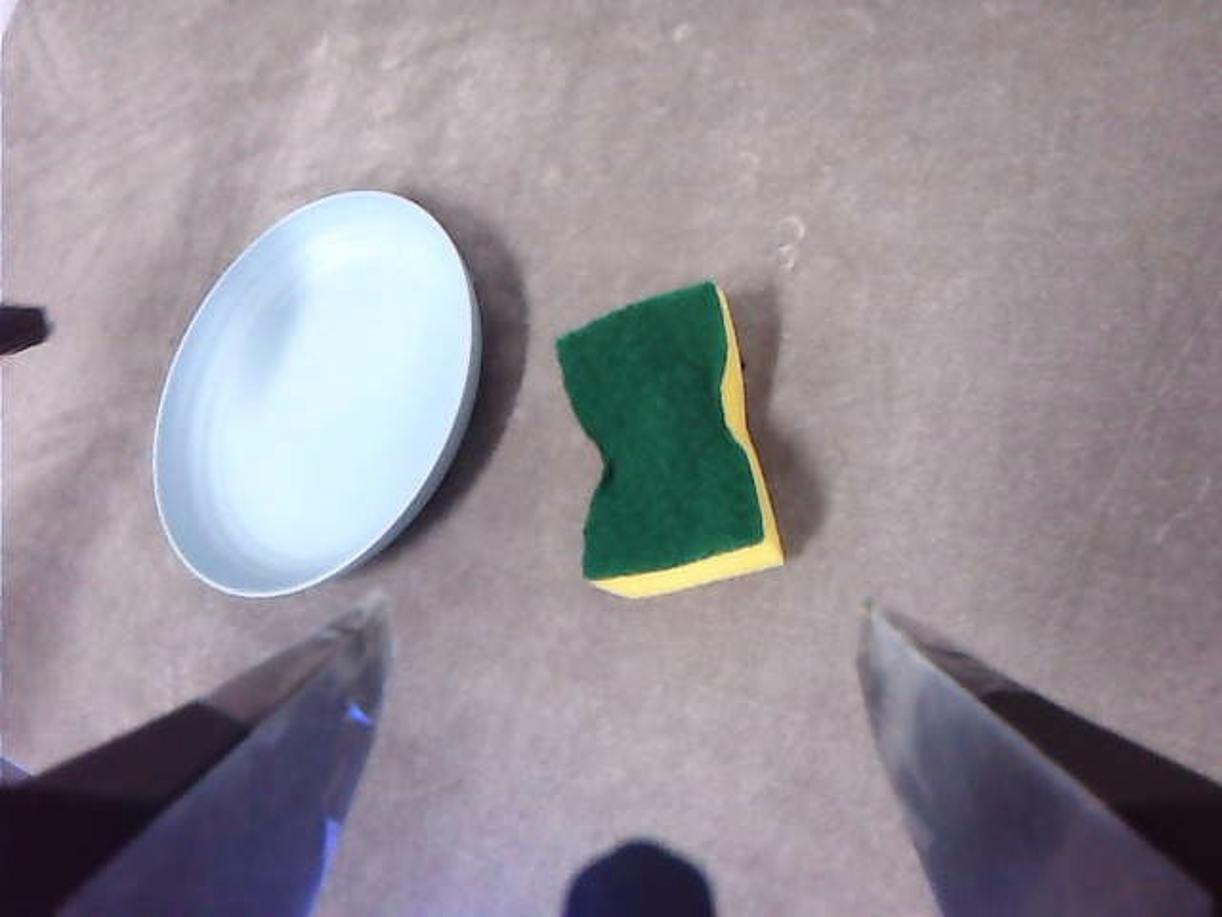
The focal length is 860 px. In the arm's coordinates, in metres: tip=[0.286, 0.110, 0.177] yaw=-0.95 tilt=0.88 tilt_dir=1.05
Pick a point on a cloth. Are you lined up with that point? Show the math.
Cloth: at (669, 444)
Going straight down, the gripper lands at: (858, 727)
Offset right in the picture: about -0.047 m
Offset up in the picture: about 0.091 m
Picture right, in the arm's axes = (cos(yaw), sin(yaw)) = (cos(-0.95), sin(-0.95)) = (0.582, -0.813)
Picture up, in the arm's axes = (-sin(yaw), cos(yaw)) = (0.813, 0.582)
Move = offset right * picture right + offset up * picture up = -0.047 * (0.582, -0.813) + 0.091 * (0.813, 0.582) = (0.047, 0.091) m
Goal = tip + move = (0.286, 0.110) + (0.047, 0.091) = (0.333, 0.201) m
Distance to move = sqrt(0.047^2 + 0.091^2) = 0.102 m
Lined up (within 0.02 m)? 0.102 >= 0.02, so no
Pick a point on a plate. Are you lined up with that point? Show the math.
Plate: at (314, 392)
Going straight down, the gripper lands at: (858, 727)
Offset right in the picture: about -0.248 m
Offset up in the picture: about 0.167 m
Picture right, in the arm's axes = (cos(yaw), sin(yaw)) = (cos(-0.95), sin(-0.95)) = (0.582, -0.813)
Picture up, in the arm's axes = (-sin(yaw), cos(yaw)) = (0.813, 0.582)
Move = offset right * picture right + offset up * picture up = -0.248 * (0.582, -0.813) + 0.167 * (0.813, 0.582) = (-0.009, 0.299) m
Goal = tip + move = (0.286, 0.110) + (-0.009, 0.299) = (0.277, 0.409) m
Distance to move = sqrt((-0.009)^2 + 0.299^2) = 0.299 m
Lined up (within 0.02 m)? 0.299 >= 0.02, so no
